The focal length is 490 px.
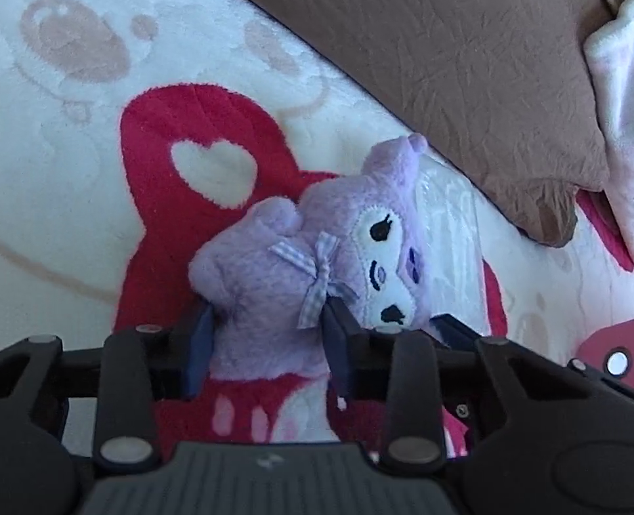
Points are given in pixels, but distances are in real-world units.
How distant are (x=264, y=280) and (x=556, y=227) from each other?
26.9cm

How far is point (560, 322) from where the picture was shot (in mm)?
341

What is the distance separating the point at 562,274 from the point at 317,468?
14.23 inches

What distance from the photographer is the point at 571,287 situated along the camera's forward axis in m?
0.365

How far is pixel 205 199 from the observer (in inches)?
7.28

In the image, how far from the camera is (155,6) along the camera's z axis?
0.625ft

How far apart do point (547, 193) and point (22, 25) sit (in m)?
0.331

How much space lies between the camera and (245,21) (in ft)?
0.728

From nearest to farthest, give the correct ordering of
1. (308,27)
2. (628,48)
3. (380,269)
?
(380,269) < (308,27) < (628,48)

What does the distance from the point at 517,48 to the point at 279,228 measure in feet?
0.630

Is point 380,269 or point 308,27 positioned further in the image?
point 308,27

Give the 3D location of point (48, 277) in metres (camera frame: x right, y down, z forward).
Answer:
(-0.085, 0.008, 0.140)

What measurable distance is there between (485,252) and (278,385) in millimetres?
173

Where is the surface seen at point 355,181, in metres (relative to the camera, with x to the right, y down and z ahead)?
(0.014, -0.027, 0.177)

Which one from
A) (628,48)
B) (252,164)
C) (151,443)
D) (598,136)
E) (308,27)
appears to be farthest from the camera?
(598,136)

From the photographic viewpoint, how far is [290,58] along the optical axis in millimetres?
232

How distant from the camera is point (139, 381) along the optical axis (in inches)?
3.18

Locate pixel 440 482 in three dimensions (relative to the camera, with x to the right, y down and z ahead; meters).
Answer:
(0.017, 0.031, 0.061)

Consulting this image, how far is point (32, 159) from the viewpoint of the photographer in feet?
0.475

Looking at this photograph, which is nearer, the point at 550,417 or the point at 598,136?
the point at 550,417

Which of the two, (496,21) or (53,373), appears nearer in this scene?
(53,373)

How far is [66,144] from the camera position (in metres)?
0.154

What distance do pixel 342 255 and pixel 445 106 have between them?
0.147 meters
